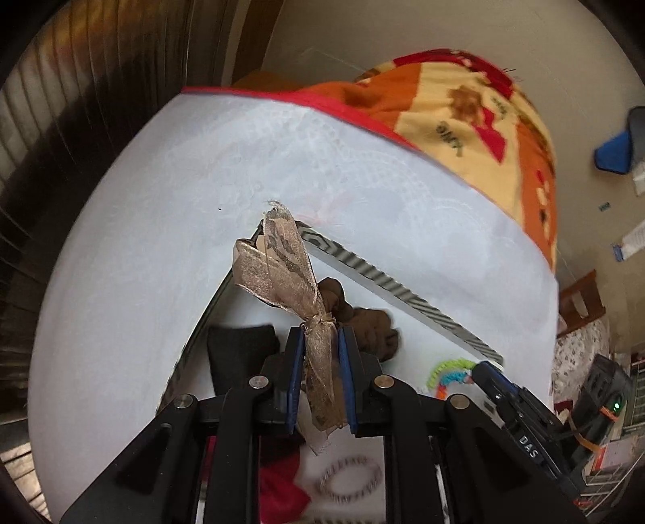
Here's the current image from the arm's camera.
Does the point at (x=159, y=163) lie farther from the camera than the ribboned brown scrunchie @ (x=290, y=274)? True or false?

true

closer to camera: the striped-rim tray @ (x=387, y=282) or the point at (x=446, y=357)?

the striped-rim tray @ (x=387, y=282)

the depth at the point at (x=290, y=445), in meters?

0.144 m

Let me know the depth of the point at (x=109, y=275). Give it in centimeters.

14.8 cm

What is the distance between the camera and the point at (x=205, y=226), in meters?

0.193 m

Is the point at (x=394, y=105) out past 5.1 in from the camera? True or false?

true

